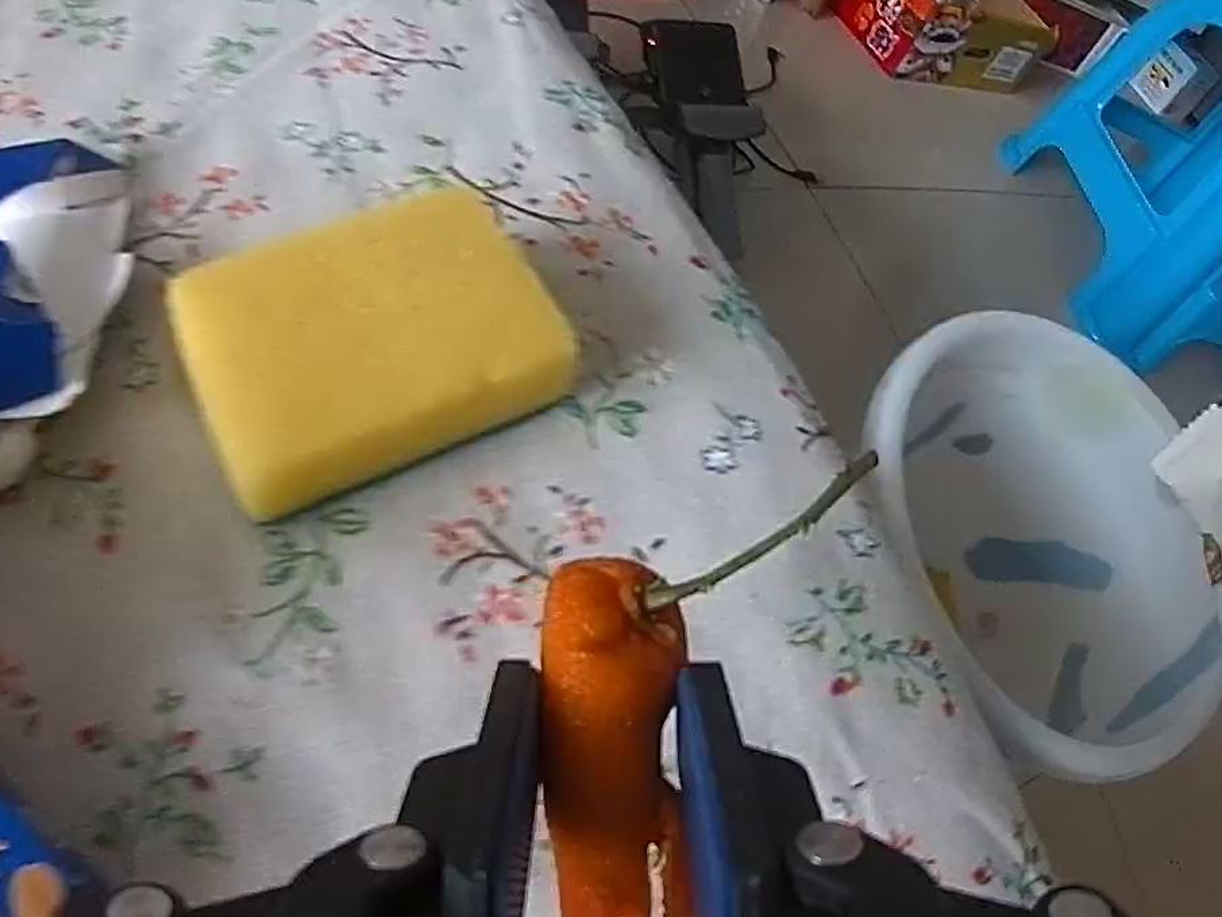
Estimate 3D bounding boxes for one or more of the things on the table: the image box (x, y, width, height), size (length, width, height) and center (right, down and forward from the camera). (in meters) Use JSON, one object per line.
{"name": "yellow sponge", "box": [167, 190, 411, 330], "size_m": [0.083, 0.063, 0.030], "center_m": [-0.059, -0.024, 0.192]}

